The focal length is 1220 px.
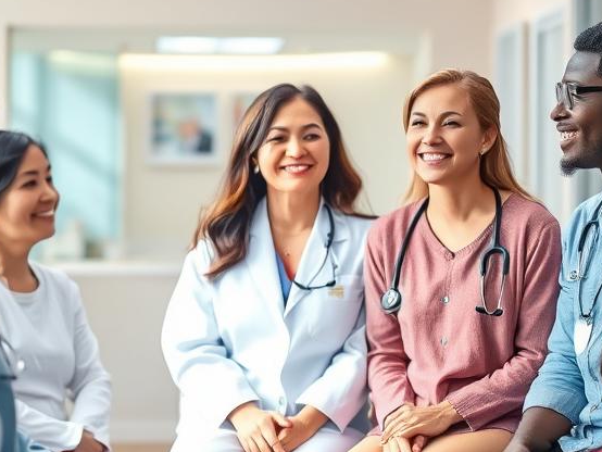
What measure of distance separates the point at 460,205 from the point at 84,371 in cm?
116

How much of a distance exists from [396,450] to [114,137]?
17.4 ft

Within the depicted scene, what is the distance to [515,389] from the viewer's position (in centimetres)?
290

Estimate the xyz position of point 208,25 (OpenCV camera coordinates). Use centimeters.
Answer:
(-58, -125, 760)

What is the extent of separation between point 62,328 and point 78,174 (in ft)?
14.8

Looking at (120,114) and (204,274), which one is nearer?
(204,274)

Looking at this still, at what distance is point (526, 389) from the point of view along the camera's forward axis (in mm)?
2902

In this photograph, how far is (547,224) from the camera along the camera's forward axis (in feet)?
9.94

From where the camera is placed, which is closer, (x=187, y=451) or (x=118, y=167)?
(x=187, y=451)

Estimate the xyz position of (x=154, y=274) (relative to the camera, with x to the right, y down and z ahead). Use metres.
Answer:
(-0.88, 0.29, 7.48)

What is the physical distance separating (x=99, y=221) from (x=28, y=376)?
4.58 m

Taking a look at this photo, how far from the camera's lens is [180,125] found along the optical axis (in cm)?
802

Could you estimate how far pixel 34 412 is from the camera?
314 cm

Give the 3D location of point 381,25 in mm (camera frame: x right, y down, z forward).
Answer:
(508, -1260, 7620)

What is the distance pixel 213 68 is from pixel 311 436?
5119mm

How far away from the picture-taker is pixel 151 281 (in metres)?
7.48

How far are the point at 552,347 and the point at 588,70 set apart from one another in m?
0.65

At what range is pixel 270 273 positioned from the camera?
134 inches

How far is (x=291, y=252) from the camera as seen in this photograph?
3.46 metres

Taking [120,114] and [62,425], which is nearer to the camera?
[62,425]

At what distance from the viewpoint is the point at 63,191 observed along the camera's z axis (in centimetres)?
774
